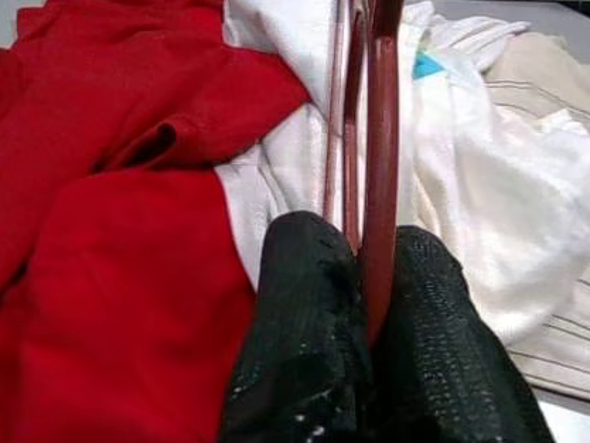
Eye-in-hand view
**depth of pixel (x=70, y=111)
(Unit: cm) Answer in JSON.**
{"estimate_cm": 28.9}

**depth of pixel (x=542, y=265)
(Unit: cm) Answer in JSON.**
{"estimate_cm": 24.2}

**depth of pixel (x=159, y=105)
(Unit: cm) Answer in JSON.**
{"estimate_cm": 30.0}

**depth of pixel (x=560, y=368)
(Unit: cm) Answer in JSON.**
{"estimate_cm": 23.8}

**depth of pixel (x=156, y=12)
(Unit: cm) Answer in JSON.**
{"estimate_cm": 52.6}

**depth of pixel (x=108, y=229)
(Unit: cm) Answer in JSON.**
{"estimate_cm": 22.2}

